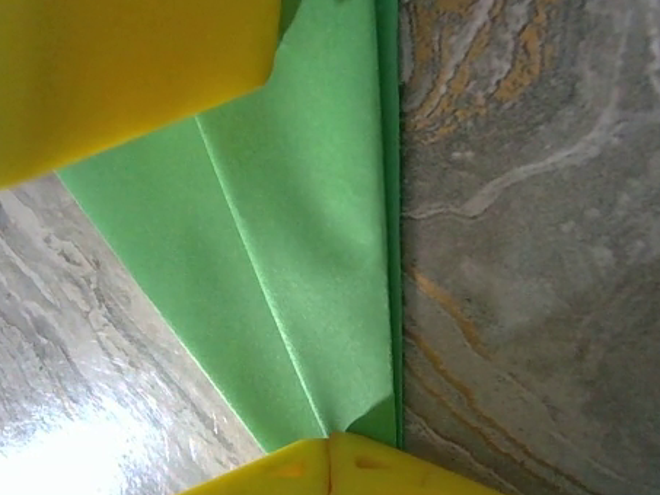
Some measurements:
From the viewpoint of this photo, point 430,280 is 7.7 cm away.
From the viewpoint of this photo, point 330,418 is 9.2 cm away.
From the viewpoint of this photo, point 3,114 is 4.5 cm away.
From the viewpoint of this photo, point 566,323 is 6.8 cm away.
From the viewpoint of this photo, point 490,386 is 7.6 cm away.
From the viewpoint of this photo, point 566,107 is 6.2 cm away.
